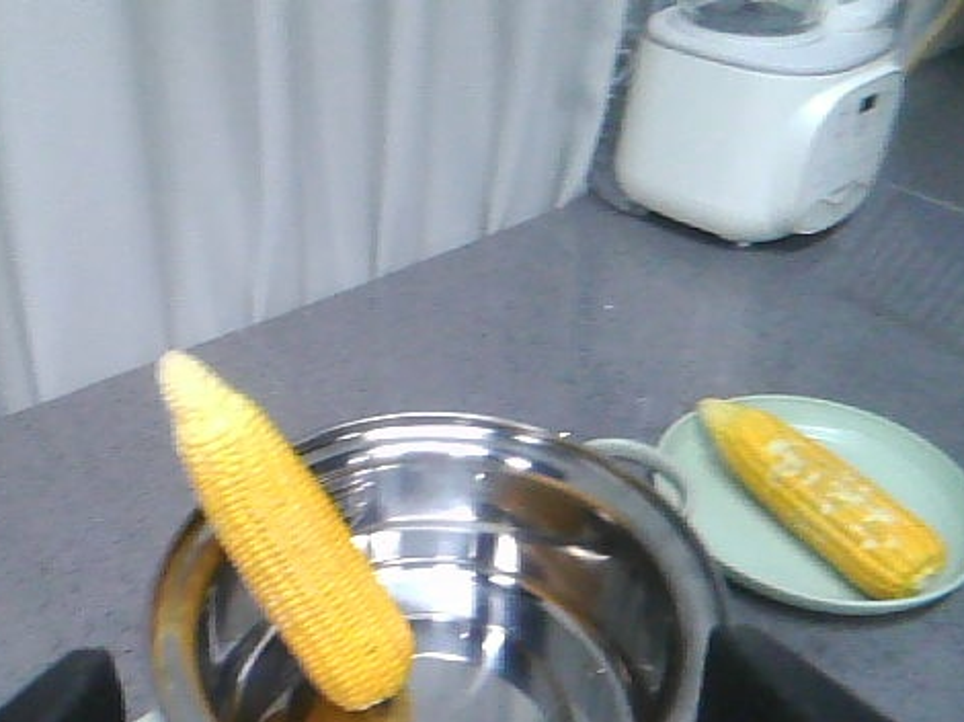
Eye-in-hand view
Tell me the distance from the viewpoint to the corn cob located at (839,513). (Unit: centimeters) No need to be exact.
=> 60 cm
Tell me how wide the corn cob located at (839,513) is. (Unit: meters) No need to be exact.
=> 0.05 m
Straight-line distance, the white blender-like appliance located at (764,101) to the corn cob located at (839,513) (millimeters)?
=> 410 mm
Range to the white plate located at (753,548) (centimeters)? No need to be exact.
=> 63 cm
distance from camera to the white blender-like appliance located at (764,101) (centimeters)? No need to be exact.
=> 85 cm
